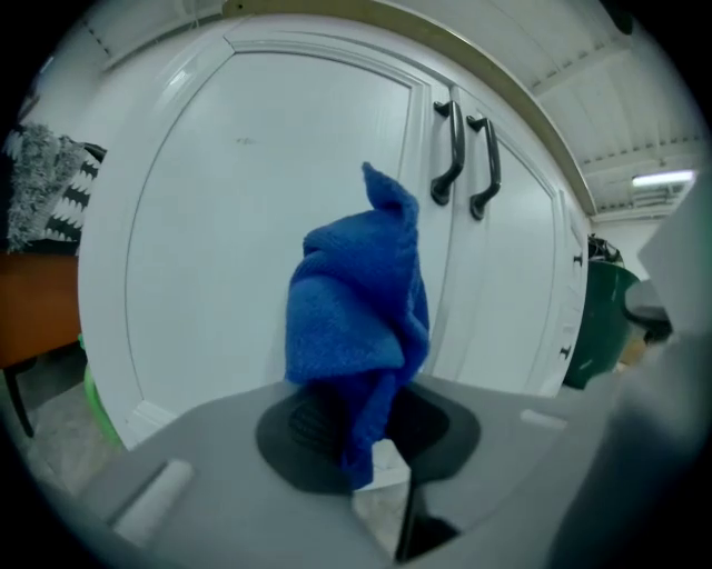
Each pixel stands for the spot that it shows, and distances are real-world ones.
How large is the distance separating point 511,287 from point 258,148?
251 mm

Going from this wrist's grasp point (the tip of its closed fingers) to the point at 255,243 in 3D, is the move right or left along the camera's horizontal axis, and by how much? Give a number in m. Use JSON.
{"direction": "left", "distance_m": 0.069}

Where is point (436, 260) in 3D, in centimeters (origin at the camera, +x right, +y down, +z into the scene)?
(5.5, -1.7, 11.4)

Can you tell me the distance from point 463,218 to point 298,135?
13.5 centimetres

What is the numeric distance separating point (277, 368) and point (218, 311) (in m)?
0.052

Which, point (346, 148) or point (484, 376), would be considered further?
point (484, 376)

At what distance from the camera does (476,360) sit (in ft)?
0.454

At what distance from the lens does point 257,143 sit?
8.0 cm

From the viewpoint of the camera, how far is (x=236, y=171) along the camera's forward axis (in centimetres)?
8.0

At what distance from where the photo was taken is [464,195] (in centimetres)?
11.4

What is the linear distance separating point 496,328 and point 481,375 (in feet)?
0.176

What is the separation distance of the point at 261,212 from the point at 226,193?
2.8cm

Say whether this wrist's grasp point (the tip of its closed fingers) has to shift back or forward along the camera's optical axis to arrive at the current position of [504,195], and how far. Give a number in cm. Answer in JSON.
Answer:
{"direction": "forward", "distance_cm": 2.2}

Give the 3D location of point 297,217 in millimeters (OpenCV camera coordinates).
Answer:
(-37, -40, 92)

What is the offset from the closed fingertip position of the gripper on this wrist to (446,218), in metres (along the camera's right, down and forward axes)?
(0.057, -0.103, 0.003)

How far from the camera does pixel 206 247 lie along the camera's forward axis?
0.263 feet

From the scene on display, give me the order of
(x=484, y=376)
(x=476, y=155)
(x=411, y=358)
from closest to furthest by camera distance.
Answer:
(x=411, y=358) → (x=476, y=155) → (x=484, y=376)

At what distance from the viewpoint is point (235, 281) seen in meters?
0.087

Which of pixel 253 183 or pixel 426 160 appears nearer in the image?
pixel 253 183

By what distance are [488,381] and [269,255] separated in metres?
0.248

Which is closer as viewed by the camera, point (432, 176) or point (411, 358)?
point (411, 358)

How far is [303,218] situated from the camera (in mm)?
93

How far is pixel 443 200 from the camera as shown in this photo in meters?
0.109

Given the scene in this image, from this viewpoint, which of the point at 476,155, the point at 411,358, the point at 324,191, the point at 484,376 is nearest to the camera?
the point at 411,358

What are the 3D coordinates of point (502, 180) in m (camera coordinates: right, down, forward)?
(0.154, -0.112, 0.131)

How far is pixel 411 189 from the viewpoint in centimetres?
10.6

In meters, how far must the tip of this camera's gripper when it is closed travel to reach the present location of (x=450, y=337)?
0.068
